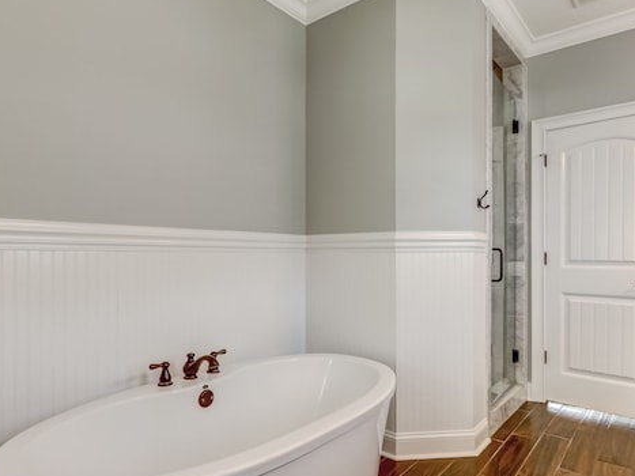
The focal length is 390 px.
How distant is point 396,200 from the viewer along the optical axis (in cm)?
213

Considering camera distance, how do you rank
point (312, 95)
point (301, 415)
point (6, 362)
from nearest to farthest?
point (6, 362)
point (301, 415)
point (312, 95)

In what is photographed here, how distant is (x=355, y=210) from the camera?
2306 mm

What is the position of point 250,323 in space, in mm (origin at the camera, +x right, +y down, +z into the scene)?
(-375, 490, 2230)

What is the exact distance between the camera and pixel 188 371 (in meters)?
1.72

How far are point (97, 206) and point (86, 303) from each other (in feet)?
1.31

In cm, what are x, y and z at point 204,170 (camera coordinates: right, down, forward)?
(-57, -34, 203)

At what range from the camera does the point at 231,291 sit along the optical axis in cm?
214

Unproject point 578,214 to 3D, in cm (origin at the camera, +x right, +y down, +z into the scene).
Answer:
(183, -16, 265)

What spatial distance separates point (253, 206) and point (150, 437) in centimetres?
125

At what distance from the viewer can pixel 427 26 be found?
2171 mm

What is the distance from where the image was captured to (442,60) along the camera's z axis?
2159mm

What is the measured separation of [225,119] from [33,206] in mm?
996

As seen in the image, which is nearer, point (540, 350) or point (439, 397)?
point (439, 397)

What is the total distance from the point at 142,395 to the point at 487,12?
269 cm

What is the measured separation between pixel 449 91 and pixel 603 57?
4.41 feet

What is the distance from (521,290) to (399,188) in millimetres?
1412

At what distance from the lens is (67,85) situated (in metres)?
1.58

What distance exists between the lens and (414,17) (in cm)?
217

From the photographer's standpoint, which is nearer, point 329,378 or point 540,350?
point 329,378

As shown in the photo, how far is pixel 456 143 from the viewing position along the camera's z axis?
7.02 ft

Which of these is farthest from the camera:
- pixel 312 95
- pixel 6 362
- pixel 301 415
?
pixel 312 95

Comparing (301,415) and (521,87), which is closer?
(301,415)
